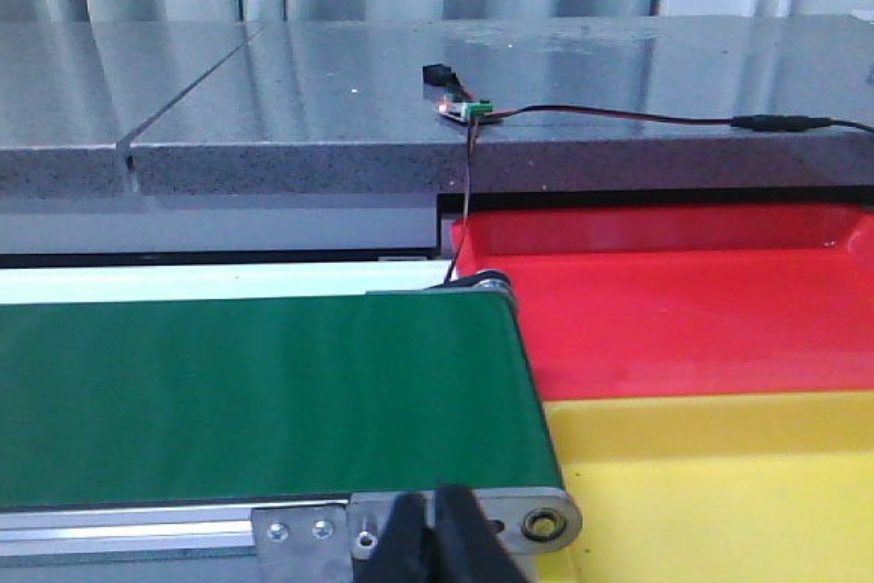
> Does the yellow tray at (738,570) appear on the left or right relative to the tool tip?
right
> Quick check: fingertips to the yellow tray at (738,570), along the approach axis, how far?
0.165 m
